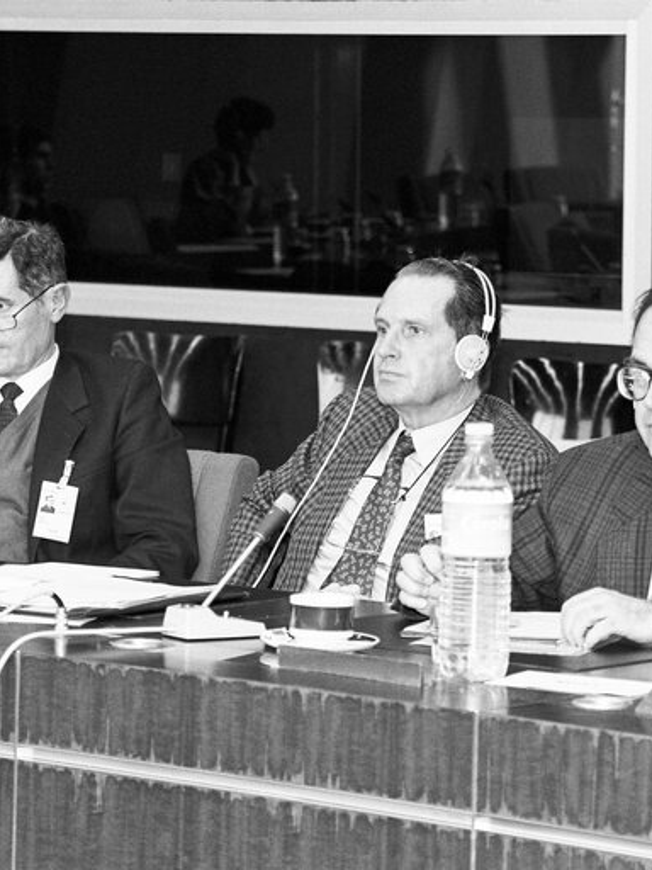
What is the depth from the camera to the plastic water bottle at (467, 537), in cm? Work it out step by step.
Edge pixels: (477, 422), (469, 682)
True size parallel to the image plane ≈ 28.9 cm
Size in the image = √((477 - 469)² + (682 - 422)²) = 260 px
Focal length ≈ 3680 px
Depth = focal length · true size / size in the image = 3680 · 28.9 / 260 = 409.0 cm
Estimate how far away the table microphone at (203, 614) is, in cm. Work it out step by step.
Edge pixels: (297, 501), (163, 635)
True size parallel to the image plane ≈ 23.0 cm
Size in the image = √((297 - 163)² + (635 - 501)²) = 190 px
Depth = focal length · true size / size in the image = 3680 · 23.0 / 190 = 445.5 cm
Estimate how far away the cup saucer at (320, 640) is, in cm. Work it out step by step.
Edge pixels: (261, 639), (379, 642)
True size parallel to the image plane ≈ 13.8 cm
Size in the image = √((379 - 261)² + (642 - 639)²) = 118 px
Depth = focal length · true size / size in the image = 3680 · 13.8 / 118 = 430.4 cm
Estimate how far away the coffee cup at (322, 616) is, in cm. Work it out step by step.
Edge pixels: (290, 612), (353, 612)
True size parallel to the image plane ≈ 7.5 cm
Size in the image = 353 - 290 = 63 px
Depth = focal length · true size / size in the image = 3680 · 7.5 / 63 = 438.1 cm
